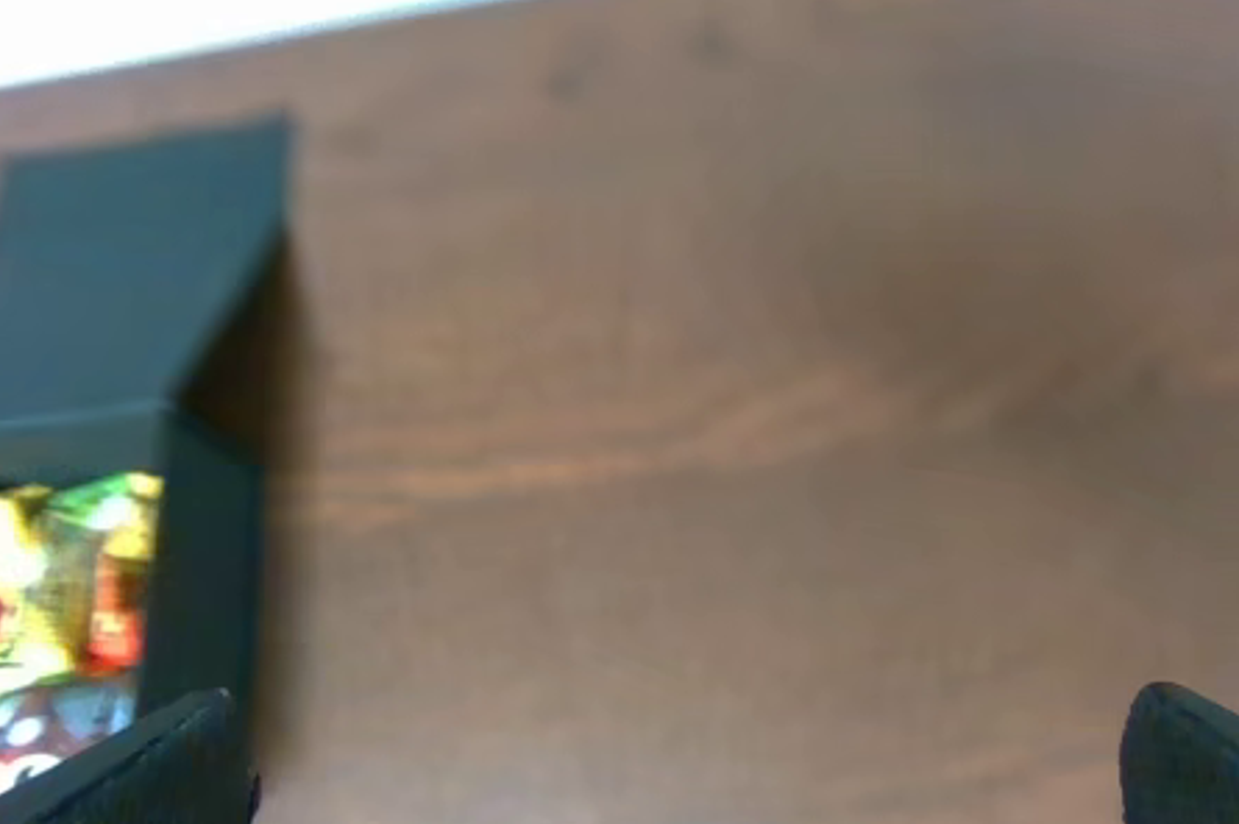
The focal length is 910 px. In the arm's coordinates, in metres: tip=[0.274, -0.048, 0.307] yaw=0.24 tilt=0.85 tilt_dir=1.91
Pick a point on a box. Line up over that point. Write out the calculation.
Box: at (23, 388)
Where the gripper would land: (758, 805)
Error right in the image ≈ -0.336 m
Error up in the image ≈ 0.177 m
Image right, in the arm's axes = (cos(yaw), sin(yaw)) = (cos(0.24), sin(0.24)) = (0.971, 0.238)
Image up, in the arm's axes = (-sin(yaw), cos(yaw)) = (-0.238, 0.971)
Move = error right × image right + error up × image up = -0.336 × (0.971, 0.238) + 0.177 × (-0.238, 0.971) = (-0.368, 0.092) m
New position = tip + move = (0.274, -0.048) + (-0.368, 0.092) = (-0.094, 0.044) m
Length of the move = √((-0.368)² + 0.092²) = 0.379 m
Lined up to begin with (within 0.02 m)? 0.379 ≥ 0.02, so no
